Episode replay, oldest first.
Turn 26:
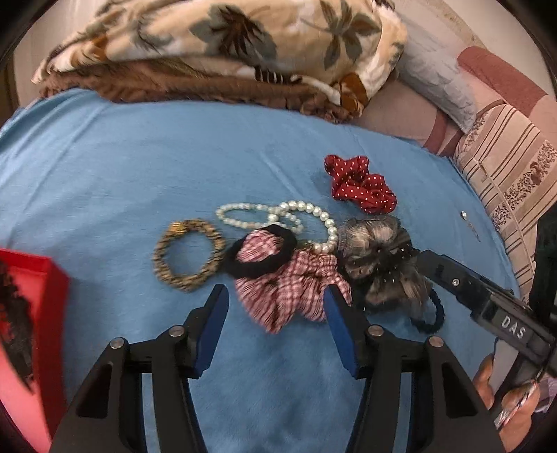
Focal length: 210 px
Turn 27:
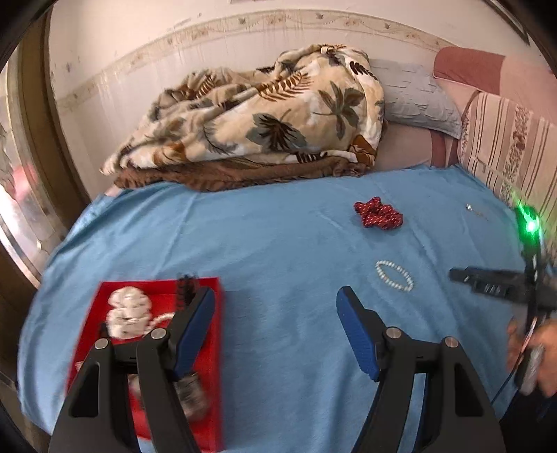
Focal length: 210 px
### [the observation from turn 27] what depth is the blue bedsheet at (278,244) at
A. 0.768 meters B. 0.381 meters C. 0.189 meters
B. 0.381 meters

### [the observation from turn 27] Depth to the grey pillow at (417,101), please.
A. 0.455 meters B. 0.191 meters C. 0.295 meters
A. 0.455 meters

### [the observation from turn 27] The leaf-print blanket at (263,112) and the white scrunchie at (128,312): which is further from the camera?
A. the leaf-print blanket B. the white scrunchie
A. the leaf-print blanket

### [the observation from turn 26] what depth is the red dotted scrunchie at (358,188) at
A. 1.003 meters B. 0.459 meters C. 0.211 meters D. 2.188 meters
C. 0.211 meters

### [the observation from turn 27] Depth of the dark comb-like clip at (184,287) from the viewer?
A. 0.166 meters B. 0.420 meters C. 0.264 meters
C. 0.264 meters

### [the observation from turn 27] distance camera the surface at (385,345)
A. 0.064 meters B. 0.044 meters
A. 0.064 meters

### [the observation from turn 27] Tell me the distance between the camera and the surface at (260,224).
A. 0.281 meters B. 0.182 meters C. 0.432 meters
C. 0.432 meters

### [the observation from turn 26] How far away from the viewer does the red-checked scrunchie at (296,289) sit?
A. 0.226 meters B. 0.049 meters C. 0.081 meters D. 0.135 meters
D. 0.135 meters

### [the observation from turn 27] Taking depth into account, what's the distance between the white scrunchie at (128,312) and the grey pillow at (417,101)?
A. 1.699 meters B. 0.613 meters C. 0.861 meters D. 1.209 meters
C. 0.861 meters

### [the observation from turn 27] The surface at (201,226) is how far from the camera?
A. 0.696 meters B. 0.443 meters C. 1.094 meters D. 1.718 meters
B. 0.443 meters

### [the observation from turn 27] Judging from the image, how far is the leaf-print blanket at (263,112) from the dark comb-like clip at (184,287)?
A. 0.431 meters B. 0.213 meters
A. 0.431 meters

